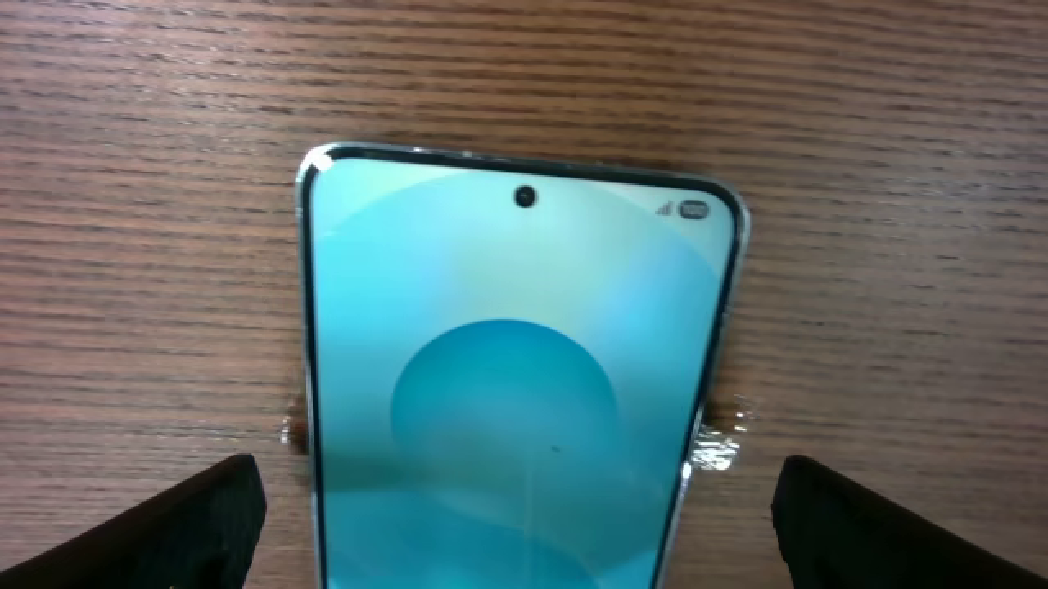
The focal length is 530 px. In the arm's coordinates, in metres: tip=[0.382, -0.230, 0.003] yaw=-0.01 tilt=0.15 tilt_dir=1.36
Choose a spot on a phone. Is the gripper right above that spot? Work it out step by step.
Phone: pixel (516, 328)
Where the gripper would land: (519, 469)
Error right in the picture ≈ 0.000 m
Error up in the picture ≈ 0.028 m
Picture right, in the arm's axes = (cos(yaw), sin(yaw)) = (cos(-0.01), sin(-0.01)) = (1.000, -0.010)
Picture up, in the arm's axes = (-sin(yaw), cos(yaw)) = (0.010, 1.000)
Move = error right × picture right + error up × picture up = 0.000 × (1.000, -0.010) + 0.028 × (0.010, 1.000) = (0.000, 0.028) m
Target = tip + move = (0.382, -0.230) + (0.000, 0.028) = (0.382, -0.202) m
Distance to move = √(0.000² + 0.028²) = 0.028 m
Lined up (within 0.02 m)? 0.028 ≥ 0.02, so no
